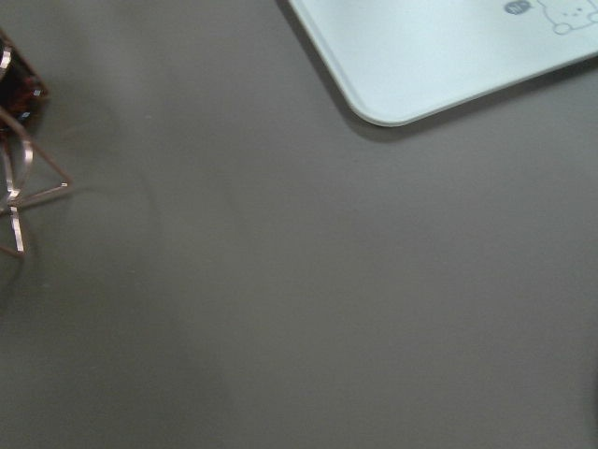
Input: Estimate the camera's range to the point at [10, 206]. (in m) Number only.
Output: 0.325
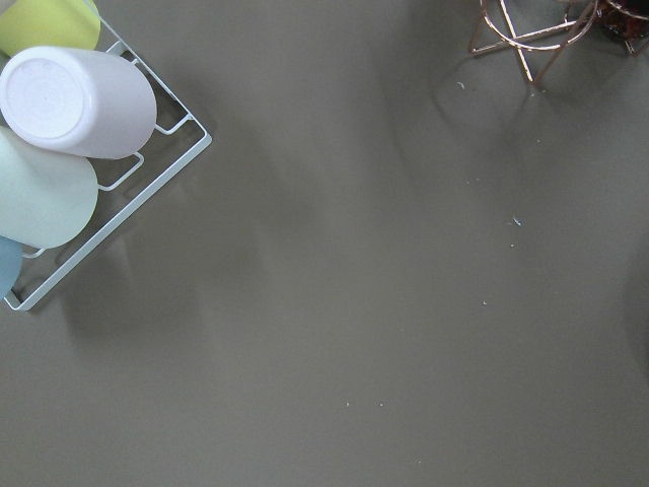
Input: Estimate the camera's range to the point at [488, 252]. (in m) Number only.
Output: 0.390
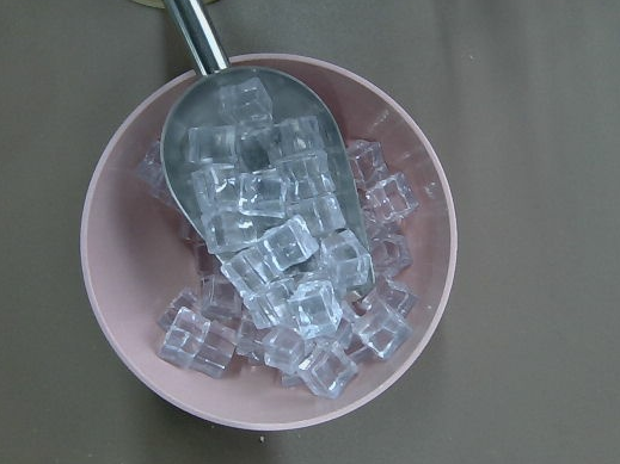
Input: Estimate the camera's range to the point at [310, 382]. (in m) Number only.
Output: 0.309
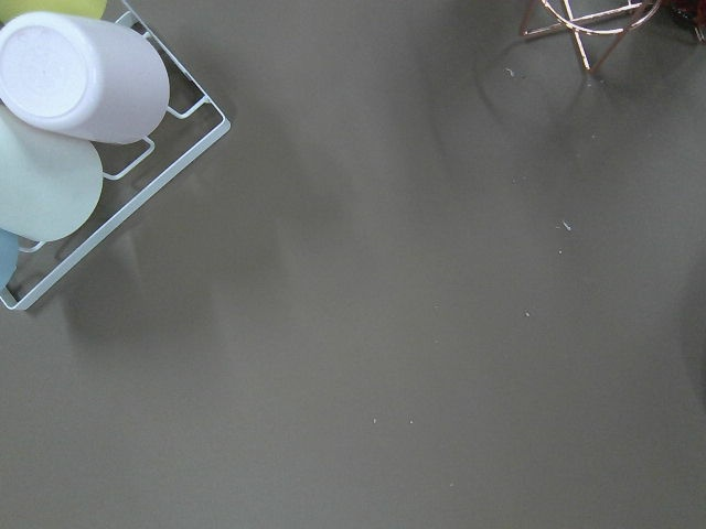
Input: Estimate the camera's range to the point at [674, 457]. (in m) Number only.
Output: 0.356
